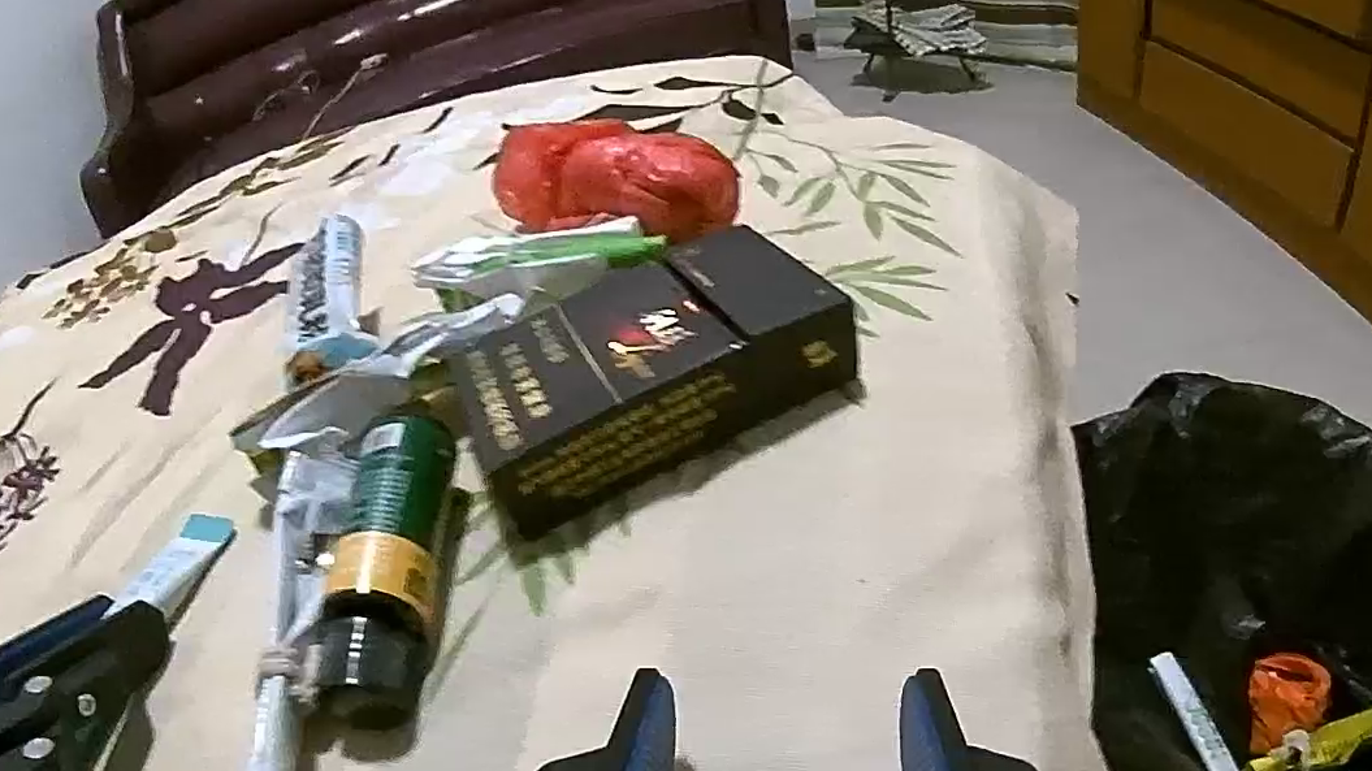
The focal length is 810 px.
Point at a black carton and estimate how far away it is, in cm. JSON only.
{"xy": [669, 358], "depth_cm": 16.8}
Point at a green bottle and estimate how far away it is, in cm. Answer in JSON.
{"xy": [380, 616], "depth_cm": 13.9}
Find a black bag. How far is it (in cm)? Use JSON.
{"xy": [1246, 516], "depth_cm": 33.9}
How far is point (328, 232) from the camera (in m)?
0.220
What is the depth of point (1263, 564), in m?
0.340
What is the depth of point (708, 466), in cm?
17.5
